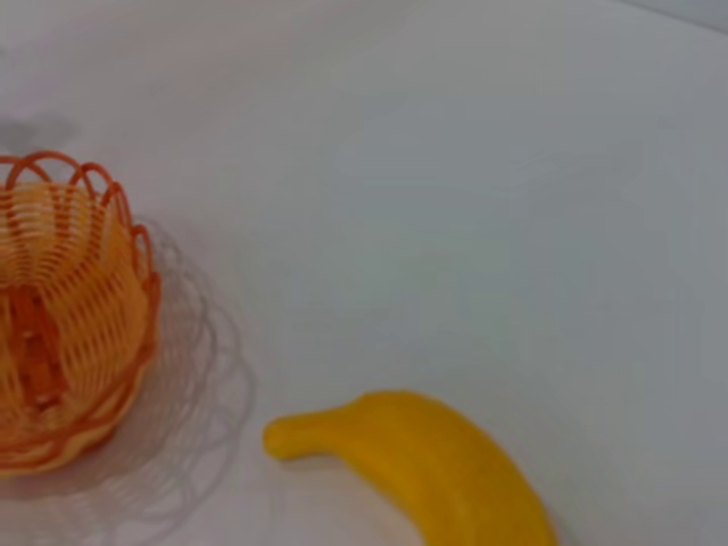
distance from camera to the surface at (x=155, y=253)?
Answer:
It's roughly 32.2 cm from the lens.
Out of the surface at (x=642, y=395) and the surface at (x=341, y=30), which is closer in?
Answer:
The surface at (x=642, y=395) is closer.
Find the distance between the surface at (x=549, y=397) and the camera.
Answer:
I'd estimate 23.6 cm.
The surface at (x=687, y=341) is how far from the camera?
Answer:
Somewhere near 24.4 cm.
